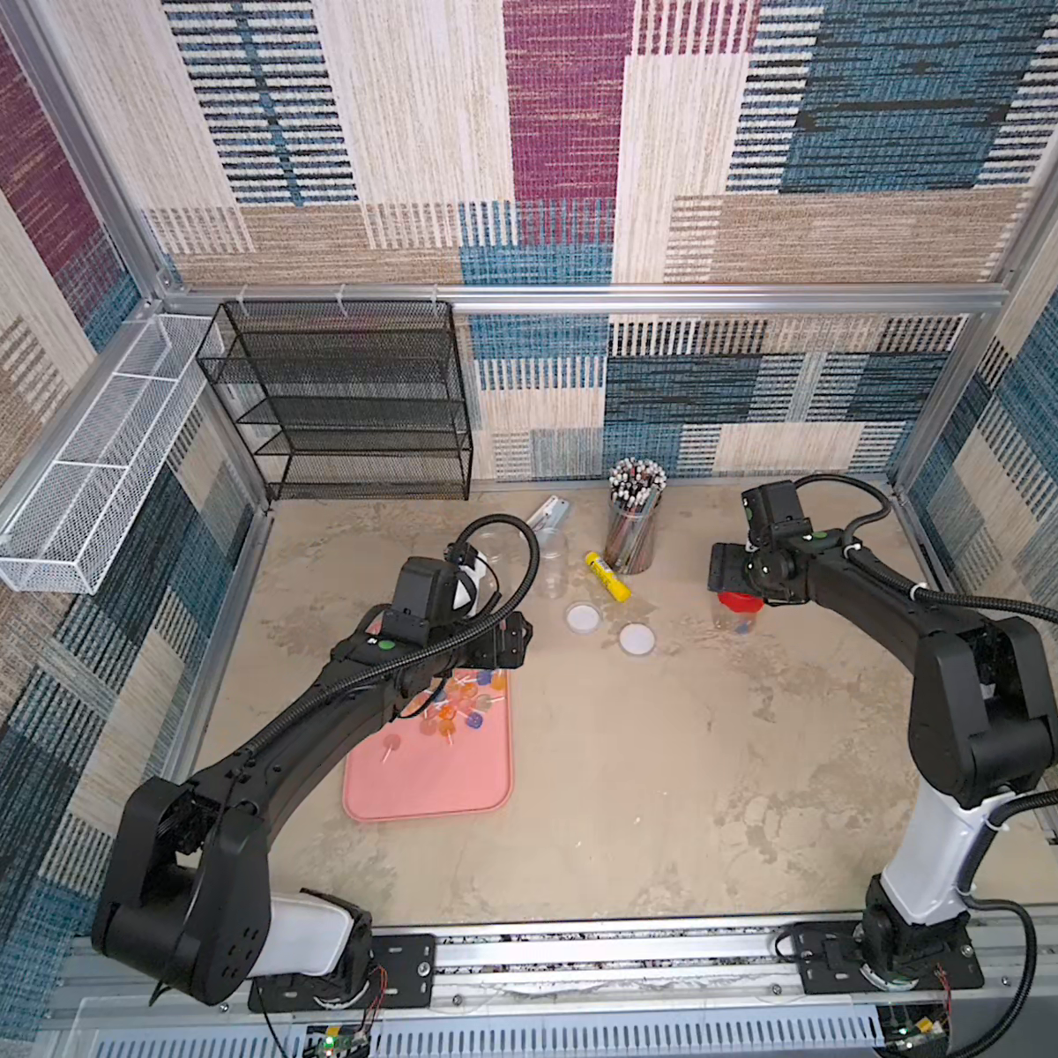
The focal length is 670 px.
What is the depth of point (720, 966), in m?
0.771
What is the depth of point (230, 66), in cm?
74.6
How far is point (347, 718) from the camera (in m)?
0.549
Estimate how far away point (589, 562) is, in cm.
110.2
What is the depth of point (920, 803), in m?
0.596
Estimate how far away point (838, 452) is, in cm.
123.4
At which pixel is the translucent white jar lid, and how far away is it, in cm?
(584, 619), 104.6 cm
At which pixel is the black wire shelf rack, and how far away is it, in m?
(332, 399), 1.126 m
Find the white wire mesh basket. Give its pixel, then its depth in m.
(61, 540), 0.712 m
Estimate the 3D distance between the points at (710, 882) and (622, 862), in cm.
10.8
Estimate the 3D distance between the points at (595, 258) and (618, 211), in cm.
7.2
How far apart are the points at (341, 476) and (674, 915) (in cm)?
90.5
